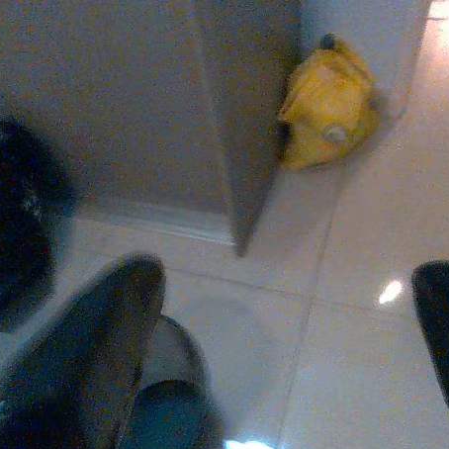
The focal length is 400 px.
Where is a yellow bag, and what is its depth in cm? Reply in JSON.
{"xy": [326, 104], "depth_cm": 92.3}
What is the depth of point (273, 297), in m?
0.860
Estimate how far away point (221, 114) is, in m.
0.640
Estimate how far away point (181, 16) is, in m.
0.557
